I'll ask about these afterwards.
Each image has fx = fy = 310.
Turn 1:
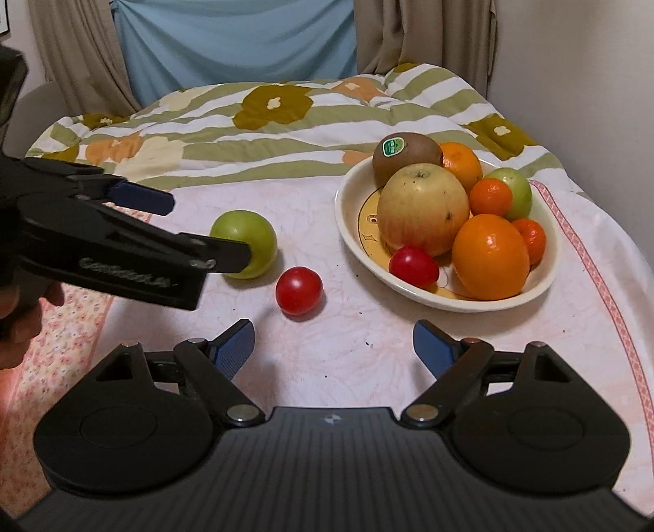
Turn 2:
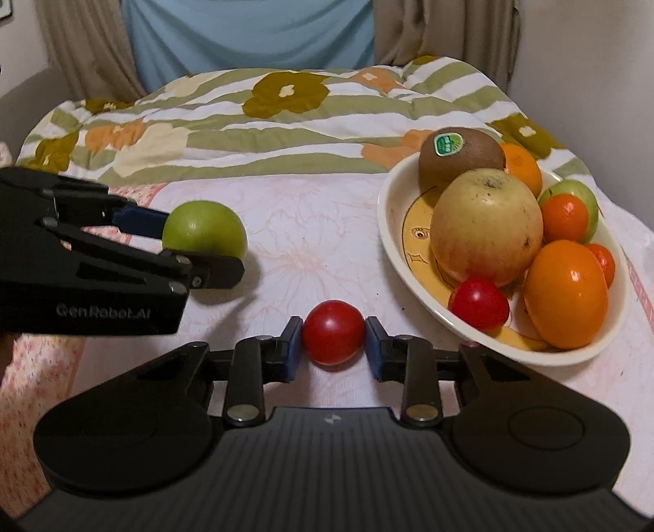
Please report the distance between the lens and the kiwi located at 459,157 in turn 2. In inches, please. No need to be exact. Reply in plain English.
I'd estimate 7 inches.

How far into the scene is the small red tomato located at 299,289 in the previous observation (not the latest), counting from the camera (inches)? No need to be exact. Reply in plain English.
The small red tomato located at 299,289 in the previous observation (not the latest) sits about 8 inches away.

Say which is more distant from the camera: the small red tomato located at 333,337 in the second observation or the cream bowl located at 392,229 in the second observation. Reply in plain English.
It would be the cream bowl.

